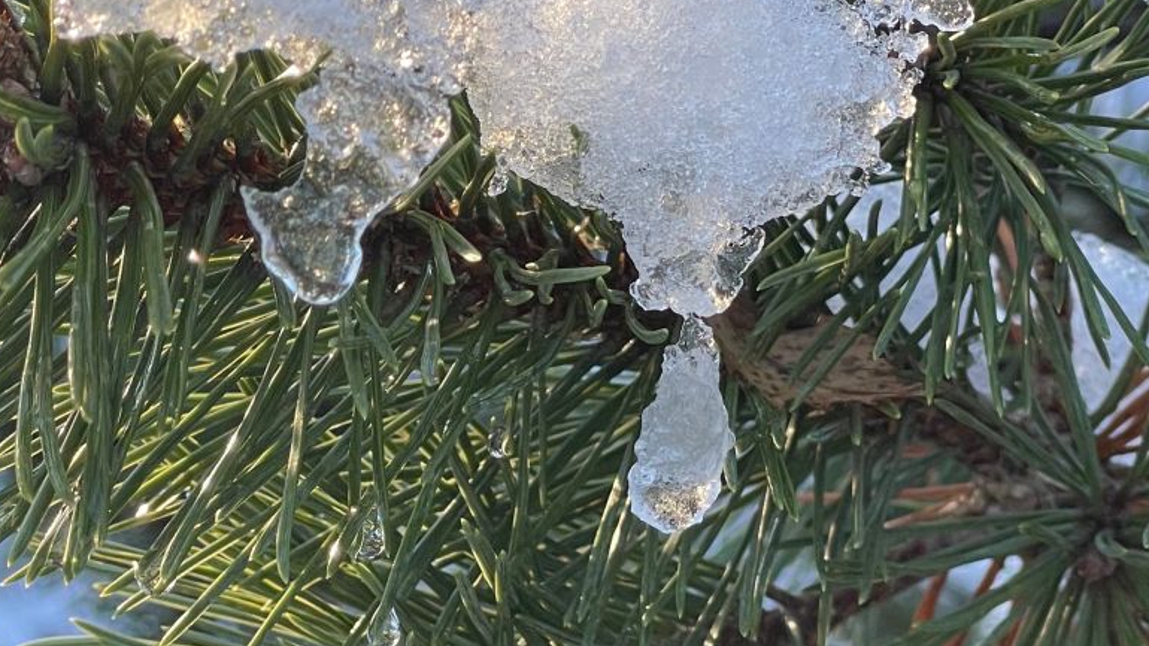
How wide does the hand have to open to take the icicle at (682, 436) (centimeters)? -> I'd put it at 0.8 cm.
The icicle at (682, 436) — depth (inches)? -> It's roughly 8.5 in from the lens.
